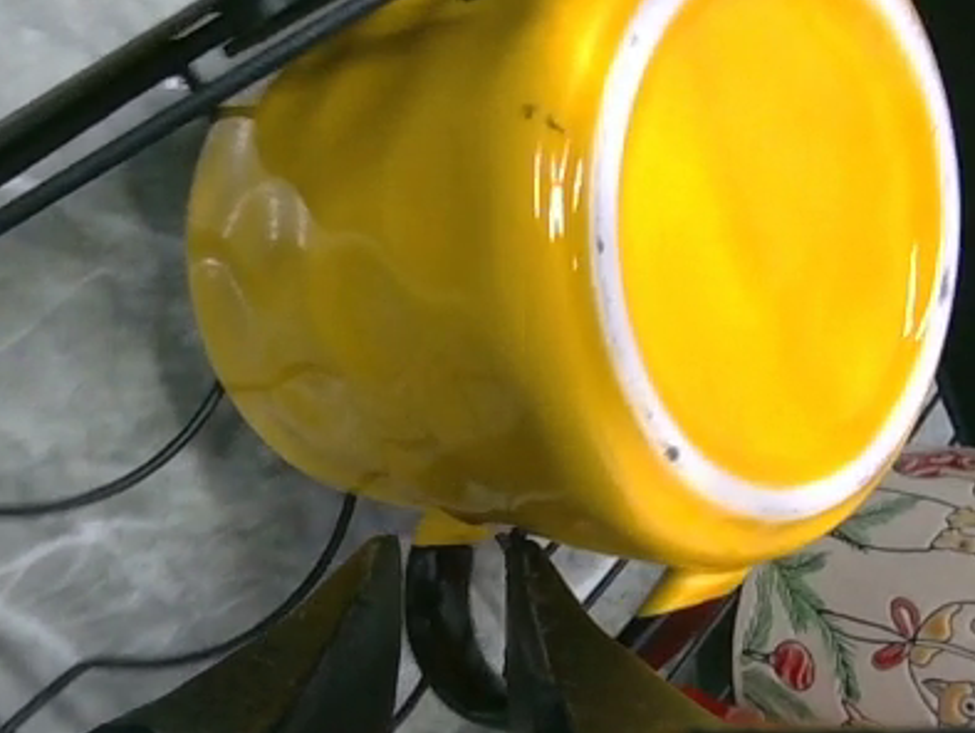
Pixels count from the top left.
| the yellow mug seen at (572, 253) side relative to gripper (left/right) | Right. |
